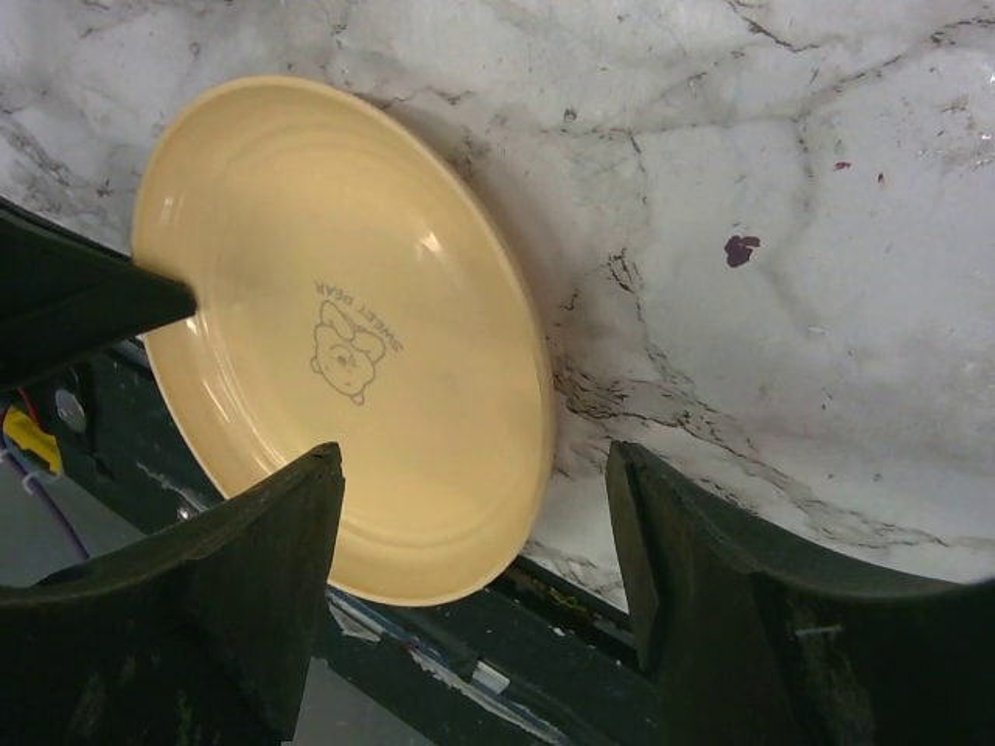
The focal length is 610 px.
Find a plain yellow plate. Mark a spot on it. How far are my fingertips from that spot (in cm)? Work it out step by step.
Where the fingertips would meet: at (478, 457), depth ≈ 14.9 cm
Plain yellow plate: at (364, 319), depth ≈ 23.3 cm
Ahead = object depth - fingertip depth = 23.3 - 14.9 = 8.4 cm
Right of the fingertips ≈ -4.7 cm
Down from the fingertips ≈ -4.2 cm
Total distance = sqrt(ahead^2 + right^2 + down^2) = sqrt(8.4^2 + (-4.7)^2 + (-4.2)^2) = 10.5 cm
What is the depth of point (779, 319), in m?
0.17
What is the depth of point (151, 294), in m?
0.25
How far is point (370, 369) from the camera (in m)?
0.24
